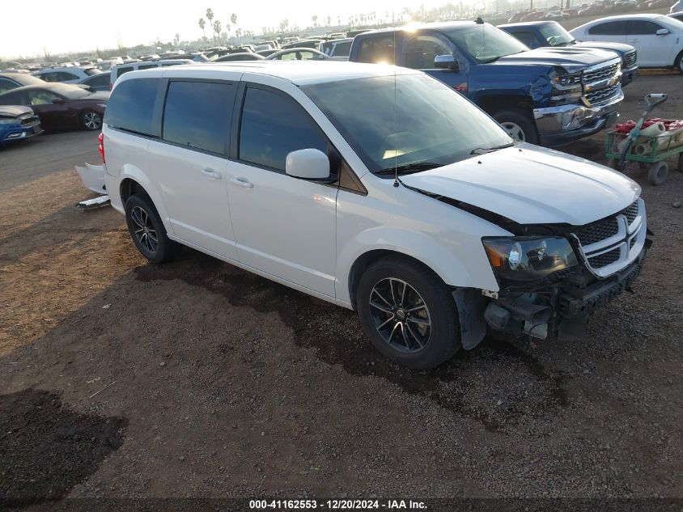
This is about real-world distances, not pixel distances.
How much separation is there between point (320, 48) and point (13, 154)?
11390mm

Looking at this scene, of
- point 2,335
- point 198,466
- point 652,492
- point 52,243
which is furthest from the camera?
point 52,243

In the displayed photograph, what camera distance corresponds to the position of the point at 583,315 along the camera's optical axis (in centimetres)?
298

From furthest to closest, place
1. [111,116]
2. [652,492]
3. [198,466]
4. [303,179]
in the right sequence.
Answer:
[111,116], [303,179], [198,466], [652,492]

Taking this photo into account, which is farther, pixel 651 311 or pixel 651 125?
pixel 651 125

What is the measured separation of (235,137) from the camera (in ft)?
13.4

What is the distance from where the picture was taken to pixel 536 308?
9.58 ft

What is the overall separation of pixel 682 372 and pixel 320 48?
62.7ft

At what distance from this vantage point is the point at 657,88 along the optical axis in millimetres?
12908

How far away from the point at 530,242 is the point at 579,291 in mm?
413

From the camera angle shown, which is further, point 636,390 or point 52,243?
point 52,243

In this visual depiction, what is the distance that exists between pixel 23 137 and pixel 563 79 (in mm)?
13513

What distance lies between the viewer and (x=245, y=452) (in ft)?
9.71

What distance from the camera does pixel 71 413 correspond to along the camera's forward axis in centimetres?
343

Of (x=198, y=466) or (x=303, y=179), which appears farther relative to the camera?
(x=303, y=179)

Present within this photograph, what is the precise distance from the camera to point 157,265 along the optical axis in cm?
564

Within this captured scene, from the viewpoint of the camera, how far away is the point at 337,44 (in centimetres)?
1900

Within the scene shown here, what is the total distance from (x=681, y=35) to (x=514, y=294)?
1502cm

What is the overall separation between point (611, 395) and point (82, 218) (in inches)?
277

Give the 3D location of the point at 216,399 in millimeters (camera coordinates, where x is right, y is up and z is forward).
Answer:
(-822, -947, 3432)

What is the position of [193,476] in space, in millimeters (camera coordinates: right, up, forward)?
(-804, -1197, 2827)

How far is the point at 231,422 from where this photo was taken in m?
3.22

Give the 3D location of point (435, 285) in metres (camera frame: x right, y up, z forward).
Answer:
(0.56, -0.18, 3.11)
